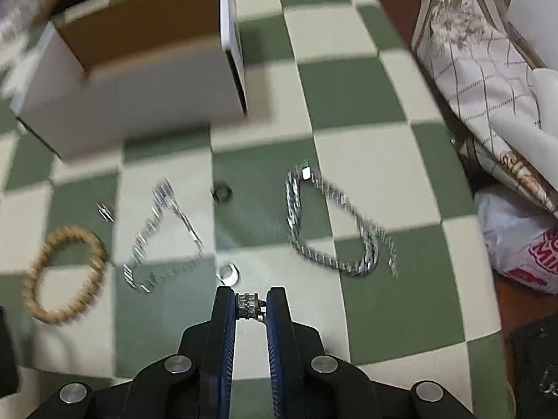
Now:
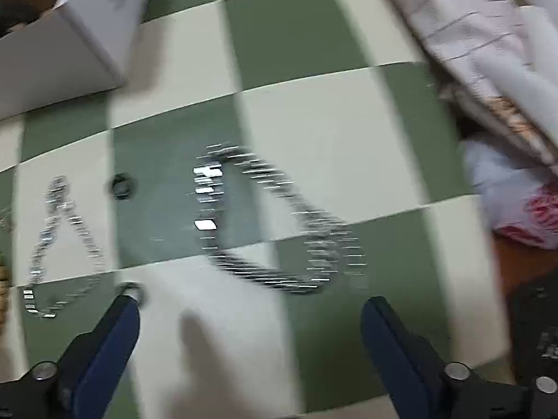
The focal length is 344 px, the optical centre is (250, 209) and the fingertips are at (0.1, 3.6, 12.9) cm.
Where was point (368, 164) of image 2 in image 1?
[402, 190]
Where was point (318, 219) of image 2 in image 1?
[366, 224]
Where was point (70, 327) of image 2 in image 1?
[168, 300]
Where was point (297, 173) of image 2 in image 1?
[352, 192]
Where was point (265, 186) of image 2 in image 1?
[330, 198]
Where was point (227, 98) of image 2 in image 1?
[303, 135]
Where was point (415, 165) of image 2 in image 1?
[433, 192]
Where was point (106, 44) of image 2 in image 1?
[240, 80]
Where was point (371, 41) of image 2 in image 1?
[405, 102]
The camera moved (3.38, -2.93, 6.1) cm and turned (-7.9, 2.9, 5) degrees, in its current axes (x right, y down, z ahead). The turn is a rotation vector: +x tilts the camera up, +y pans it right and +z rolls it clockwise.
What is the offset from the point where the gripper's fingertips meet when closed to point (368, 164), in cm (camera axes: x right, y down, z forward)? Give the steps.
In image 1: (402, 190)
Lens distortion: small
With the camera's turn undone = (402, 190) rotated by (7.9, -2.9, -5) degrees = (380, 130)
Parallax in y = 130 - 164 = -34 px
Pixels from centre = 130 - 209 = -79 px
Depth = (focal length * move down - pixels from centre * move ahead) / parallax = (344 * (-2.93) - (-79) * 6.1) / (-34) = (-1007.92 - (-481.9)) / (-34) = -526.02 / (-34) = 15.5 cm
Right of the camera ≈ 5.6 cm
Down from the camera ≈ -2.1 cm
Offset = (right, down, depth) - fingertips = (5.6, -2.1, 15.5) - (0.1, 3.6, 12.9) = (5.5, -5.7, 2.6) cm
Between the fingers? no
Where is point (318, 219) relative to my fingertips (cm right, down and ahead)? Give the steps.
In image 1: (366, 224)
Lens distortion: small
With the camera's turn undone = (366, 224) rotated by (7.9, -2.9, -5) degrees = (346, 167)
Parallax in y = 167 - 219 = -52 px
Pixels from centre = 167 - 209 = -42 px
Depth = (focal length * move down - pixels from centre * move ahead) / parallax = (344 * (-2.93) - (-42) * 6.1) / (-52) = (-1007.92 - (-256.2)) / (-52) = -751.72 / (-52) = 14.5 cm
Right of the camera = (x - centre x) * depth / focal length = (318 - 250) * 14.5 / 344 = 2.9 cm
Down from the camera = (y - centre y) * depth / focal length = (219 - 209) * 14.5 / 344 = 0.4 cm
Offset = (right, down, depth) - fingertips = (2.9, 0.4, 14.5) - (0.1, 3.6, 12.9) = (2.8, -3.2, 1.6) cm
Between the fingers? no
